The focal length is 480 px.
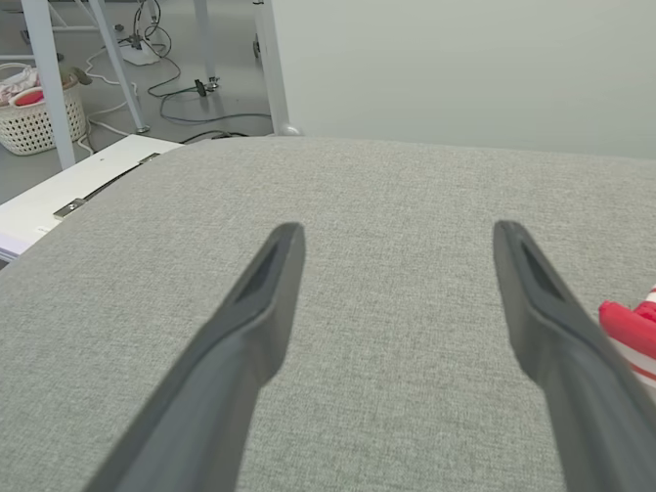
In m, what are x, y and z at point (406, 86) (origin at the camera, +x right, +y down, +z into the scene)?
(0.106, -0.217, 0.624)

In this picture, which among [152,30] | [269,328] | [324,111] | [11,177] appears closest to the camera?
[269,328]

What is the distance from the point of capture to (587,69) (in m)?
0.526

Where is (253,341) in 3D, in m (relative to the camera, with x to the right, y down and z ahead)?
(-0.011, 0.015, 0.078)

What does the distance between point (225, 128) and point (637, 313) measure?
126.6 centimetres

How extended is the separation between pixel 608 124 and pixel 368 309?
48.6 cm

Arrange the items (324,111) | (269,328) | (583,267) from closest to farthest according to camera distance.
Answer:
(269,328), (583,267), (324,111)

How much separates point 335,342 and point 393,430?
0.177 feet

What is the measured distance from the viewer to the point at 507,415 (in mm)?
200

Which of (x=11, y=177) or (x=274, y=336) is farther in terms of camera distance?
(x=11, y=177)

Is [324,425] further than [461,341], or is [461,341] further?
[461,341]

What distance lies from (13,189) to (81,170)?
482 millimetres

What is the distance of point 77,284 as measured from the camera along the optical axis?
1.025 ft

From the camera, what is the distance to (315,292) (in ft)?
0.886

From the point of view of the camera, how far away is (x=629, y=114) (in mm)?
539

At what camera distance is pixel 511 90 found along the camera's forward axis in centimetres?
57.5

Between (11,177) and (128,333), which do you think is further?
(11,177)

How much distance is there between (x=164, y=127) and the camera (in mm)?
1384

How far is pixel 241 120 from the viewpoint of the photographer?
4.536 feet

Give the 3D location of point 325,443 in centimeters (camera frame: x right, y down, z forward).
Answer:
(0.0, 8.1, 20.4)

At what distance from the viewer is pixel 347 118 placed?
690mm

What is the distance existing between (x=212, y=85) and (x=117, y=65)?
375 millimetres

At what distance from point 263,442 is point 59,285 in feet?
0.611
